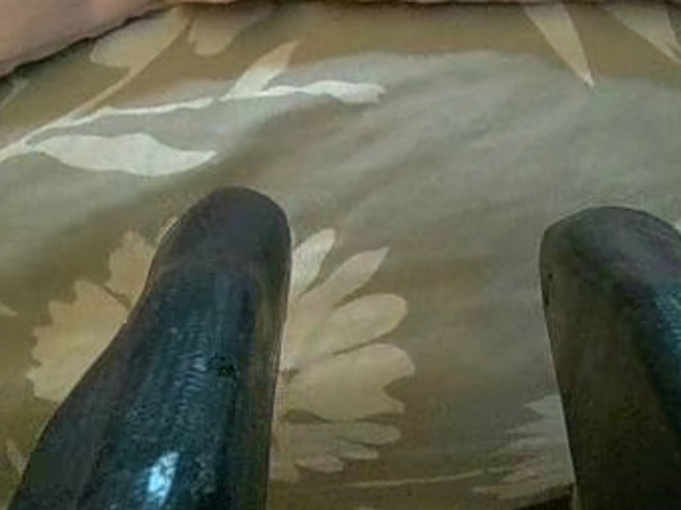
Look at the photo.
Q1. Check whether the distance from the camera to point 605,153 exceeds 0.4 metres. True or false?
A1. False.

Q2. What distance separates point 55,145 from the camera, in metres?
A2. 0.210 metres.

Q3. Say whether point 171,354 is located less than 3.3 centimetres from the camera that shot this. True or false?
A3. False.

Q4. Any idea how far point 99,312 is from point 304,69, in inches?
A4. 3.3 inches.

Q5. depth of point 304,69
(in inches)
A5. 8.0 inches.

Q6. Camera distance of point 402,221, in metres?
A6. 0.201 metres.

